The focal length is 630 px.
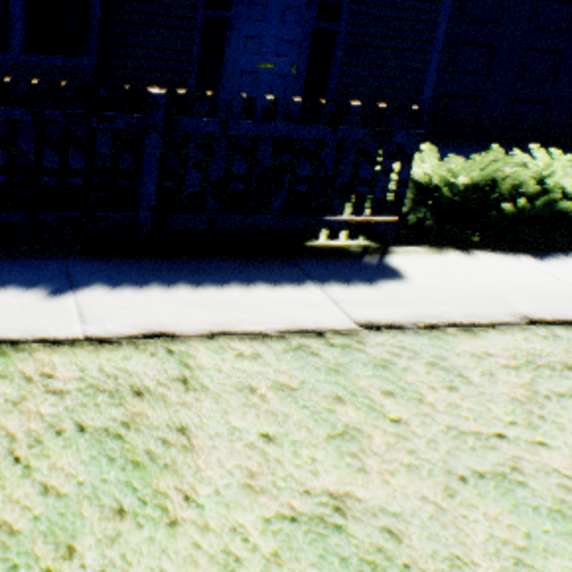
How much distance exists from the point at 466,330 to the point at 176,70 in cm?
652

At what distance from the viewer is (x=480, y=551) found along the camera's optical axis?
2.83 meters

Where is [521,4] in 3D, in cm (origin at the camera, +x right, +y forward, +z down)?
(406, 1133, -497)

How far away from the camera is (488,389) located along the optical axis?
395 centimetres

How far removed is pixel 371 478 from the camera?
10.0 ft

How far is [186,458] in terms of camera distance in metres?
2.88

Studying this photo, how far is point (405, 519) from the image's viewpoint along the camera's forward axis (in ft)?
9.45

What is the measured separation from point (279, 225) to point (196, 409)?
2.55 meters

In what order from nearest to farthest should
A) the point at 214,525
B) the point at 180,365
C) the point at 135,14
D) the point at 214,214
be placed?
the point at 214,525
the point at 180,365
the point at 214,214
the point at 135,14

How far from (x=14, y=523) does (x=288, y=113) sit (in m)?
3.68

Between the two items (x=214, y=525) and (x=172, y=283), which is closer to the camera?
(x=214, y=525)

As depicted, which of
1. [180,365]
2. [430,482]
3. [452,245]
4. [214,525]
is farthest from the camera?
[452,245]

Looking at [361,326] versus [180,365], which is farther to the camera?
[361,326]

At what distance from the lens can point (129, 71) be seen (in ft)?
29.4

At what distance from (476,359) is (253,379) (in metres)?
1.47

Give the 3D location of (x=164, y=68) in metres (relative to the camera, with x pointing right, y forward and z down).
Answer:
(-1.86, 9.16, -3.34)

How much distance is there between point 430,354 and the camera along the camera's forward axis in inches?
165

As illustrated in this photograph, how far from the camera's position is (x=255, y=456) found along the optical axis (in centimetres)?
300

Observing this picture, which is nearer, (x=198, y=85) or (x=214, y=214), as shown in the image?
(x=214, y=214)

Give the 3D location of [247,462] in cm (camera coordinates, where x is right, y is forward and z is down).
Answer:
(-20, 295, 74)

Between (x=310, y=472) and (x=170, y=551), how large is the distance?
77 cm

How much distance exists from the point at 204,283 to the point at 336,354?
1076 millimetres

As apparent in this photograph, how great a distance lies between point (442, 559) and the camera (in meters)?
2.75
